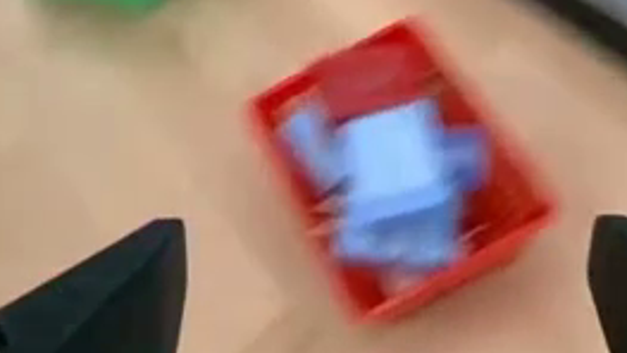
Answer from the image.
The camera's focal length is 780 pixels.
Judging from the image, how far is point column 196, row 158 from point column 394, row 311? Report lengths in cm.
Roughly 18.6 centimetres

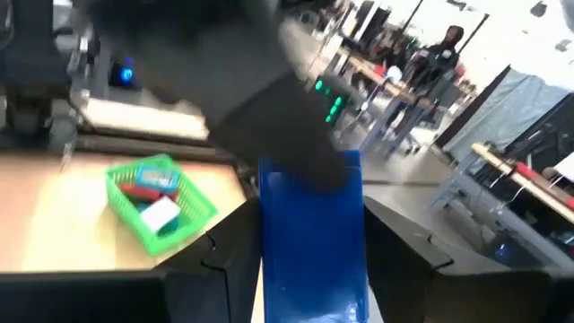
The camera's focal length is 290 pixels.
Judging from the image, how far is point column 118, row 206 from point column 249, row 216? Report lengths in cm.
Roughly 42.0 centimetres

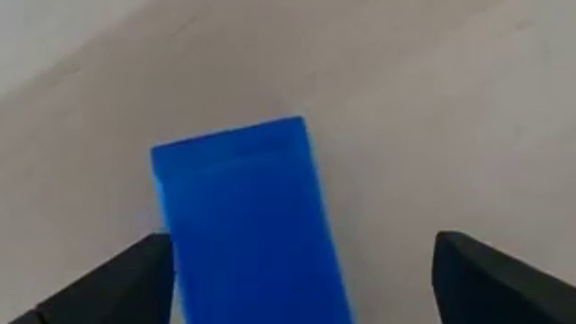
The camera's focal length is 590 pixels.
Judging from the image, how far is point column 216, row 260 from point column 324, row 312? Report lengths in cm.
Roughly 2.6 centimetres

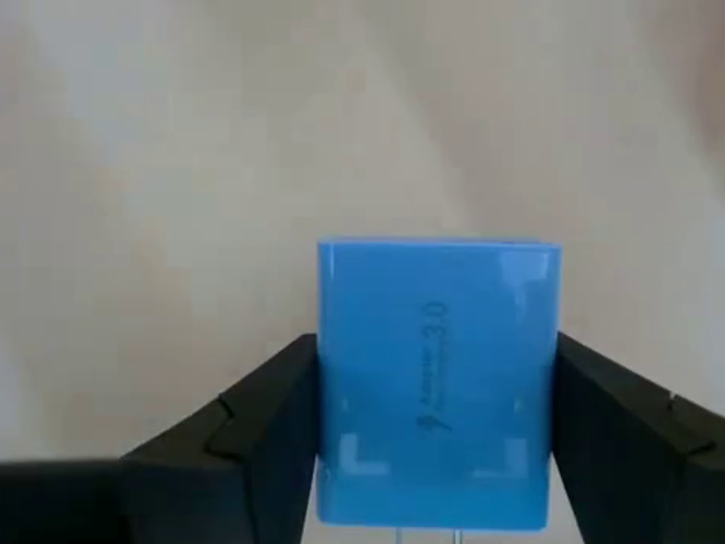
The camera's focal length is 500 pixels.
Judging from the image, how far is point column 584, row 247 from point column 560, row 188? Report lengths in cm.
Roughly 2.2 centimetres

